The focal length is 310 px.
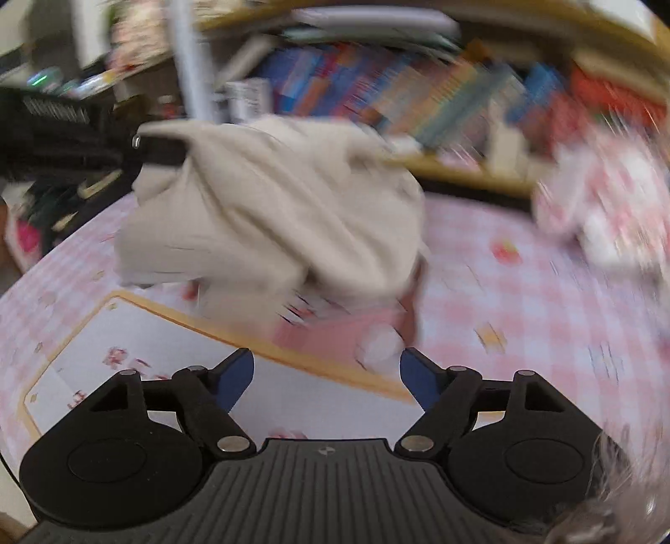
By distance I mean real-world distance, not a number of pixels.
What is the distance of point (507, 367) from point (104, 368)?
356mm

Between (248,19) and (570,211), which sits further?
(248,19)

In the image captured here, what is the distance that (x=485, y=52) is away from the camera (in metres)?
0.349

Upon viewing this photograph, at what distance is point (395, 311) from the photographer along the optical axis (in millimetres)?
270

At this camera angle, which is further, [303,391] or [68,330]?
[68,330]

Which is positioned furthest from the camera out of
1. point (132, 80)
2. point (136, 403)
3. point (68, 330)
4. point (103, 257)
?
point (132, 80)

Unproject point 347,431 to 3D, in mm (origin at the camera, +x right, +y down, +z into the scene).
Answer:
(16, 101, 189)

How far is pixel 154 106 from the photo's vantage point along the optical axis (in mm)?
580

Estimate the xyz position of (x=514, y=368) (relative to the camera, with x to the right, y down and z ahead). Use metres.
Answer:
(0.151, 0.071, 0.208)

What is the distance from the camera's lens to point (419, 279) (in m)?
0.299

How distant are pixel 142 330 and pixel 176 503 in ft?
0.935

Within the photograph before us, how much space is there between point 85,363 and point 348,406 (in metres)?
0.261

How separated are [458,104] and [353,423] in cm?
46.4

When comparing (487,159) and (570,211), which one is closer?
(570,211)

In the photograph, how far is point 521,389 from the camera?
0.070 metres

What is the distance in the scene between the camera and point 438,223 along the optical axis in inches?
14.72

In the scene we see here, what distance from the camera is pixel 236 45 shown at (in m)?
0.541

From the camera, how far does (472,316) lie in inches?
10.04

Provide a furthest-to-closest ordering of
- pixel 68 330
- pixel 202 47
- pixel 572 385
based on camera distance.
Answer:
pixel 202 47 > pixel 68 330 > pixel 572 385

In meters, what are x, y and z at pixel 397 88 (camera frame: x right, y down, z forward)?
(0.120, -0.310, 0.431)

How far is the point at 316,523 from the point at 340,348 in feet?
0.690

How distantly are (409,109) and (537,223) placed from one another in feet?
0.894

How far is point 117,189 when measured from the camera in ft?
1.916
